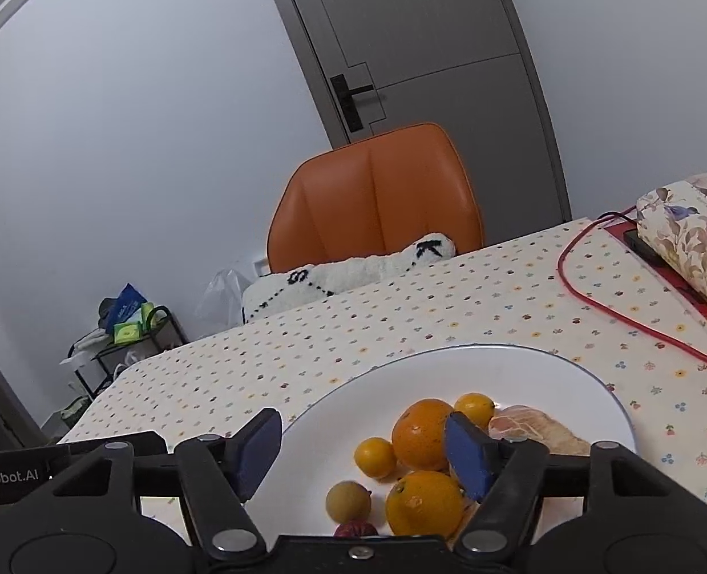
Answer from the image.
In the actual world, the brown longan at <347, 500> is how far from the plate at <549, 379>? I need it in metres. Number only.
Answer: 0.13
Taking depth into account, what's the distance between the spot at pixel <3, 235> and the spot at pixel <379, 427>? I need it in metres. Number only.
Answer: 2.54
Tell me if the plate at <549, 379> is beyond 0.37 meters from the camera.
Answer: No.
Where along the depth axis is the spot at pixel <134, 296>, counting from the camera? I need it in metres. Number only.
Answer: 1.88
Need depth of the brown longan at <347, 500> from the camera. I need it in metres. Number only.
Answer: 0.21
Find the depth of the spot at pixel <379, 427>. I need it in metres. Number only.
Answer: 0.27
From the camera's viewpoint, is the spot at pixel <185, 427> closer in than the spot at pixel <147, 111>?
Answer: Yes.
